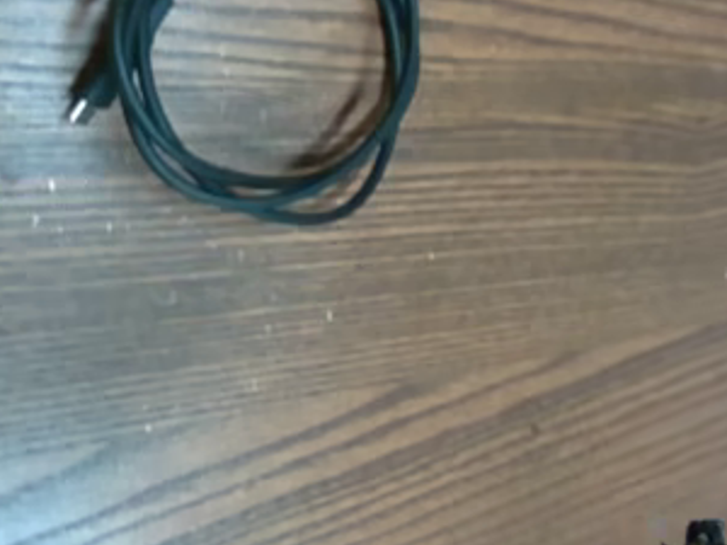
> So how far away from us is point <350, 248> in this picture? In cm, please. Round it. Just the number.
26
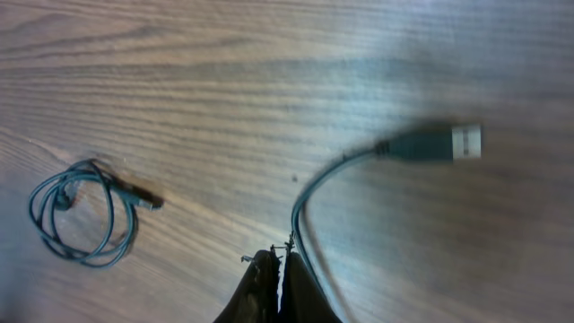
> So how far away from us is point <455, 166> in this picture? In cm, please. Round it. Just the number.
14
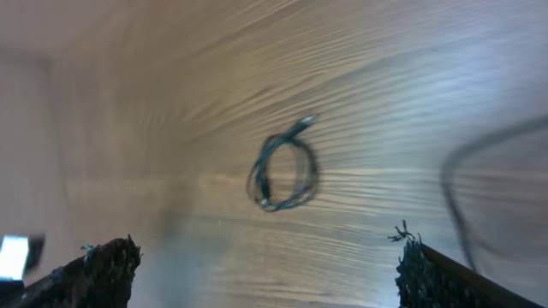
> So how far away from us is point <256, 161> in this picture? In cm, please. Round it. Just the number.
41
